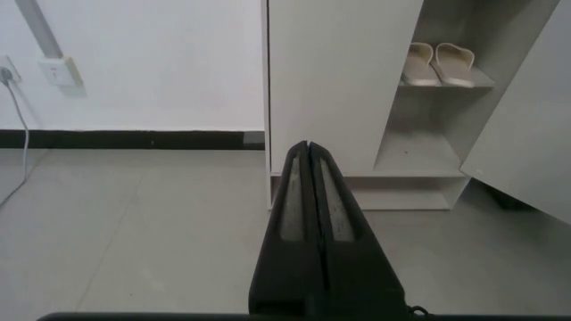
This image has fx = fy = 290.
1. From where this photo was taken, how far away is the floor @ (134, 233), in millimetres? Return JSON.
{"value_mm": 632}
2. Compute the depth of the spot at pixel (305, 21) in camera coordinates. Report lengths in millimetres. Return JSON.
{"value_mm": 398}
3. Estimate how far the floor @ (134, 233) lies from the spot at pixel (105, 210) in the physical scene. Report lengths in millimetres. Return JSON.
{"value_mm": 107}
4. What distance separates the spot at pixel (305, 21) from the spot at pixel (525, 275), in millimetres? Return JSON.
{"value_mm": 645}
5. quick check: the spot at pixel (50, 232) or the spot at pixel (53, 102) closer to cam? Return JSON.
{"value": "spot at pixel (50, 232)"}
